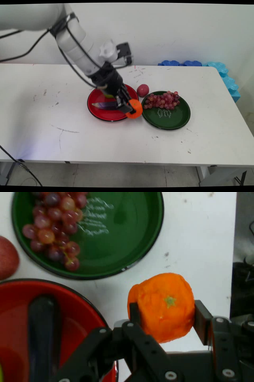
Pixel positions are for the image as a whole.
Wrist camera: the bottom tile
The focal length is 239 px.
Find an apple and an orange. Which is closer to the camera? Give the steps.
Apple: at (7, 257), depth ≈ 31.9 cm
Orange: at (162, 307), depth ≈ 17.9 cm
Depths: 17.9 < 31.9
Closer to the camera: orange
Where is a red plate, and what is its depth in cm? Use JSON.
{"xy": [79, 311], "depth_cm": 33.8}
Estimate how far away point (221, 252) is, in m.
0.388
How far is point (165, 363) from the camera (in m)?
0.100
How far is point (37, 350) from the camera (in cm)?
30.6
